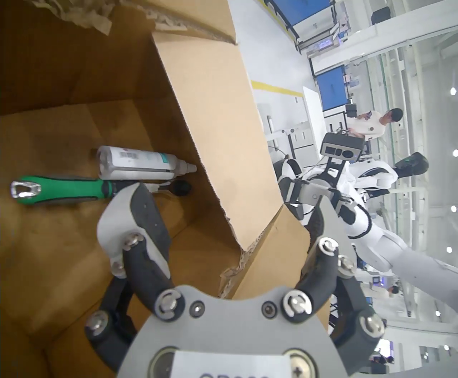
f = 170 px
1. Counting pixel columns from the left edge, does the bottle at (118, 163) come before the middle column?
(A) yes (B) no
A
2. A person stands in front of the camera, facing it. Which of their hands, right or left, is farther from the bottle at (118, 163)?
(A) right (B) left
B
